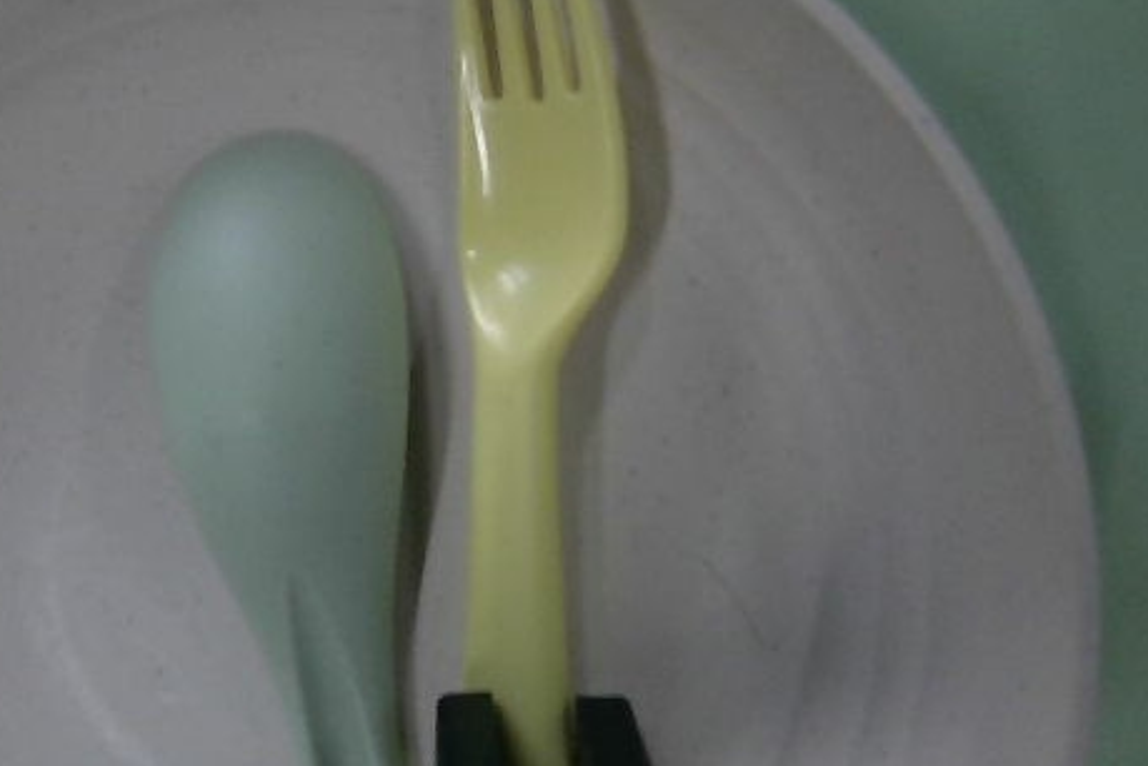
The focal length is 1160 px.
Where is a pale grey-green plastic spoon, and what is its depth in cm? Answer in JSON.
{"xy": [278, 286], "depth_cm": 15.1}
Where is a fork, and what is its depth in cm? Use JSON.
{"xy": [538, 106], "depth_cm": 15.2}
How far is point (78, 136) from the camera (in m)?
0.162
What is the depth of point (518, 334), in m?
0.156
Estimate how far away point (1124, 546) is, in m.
0.156
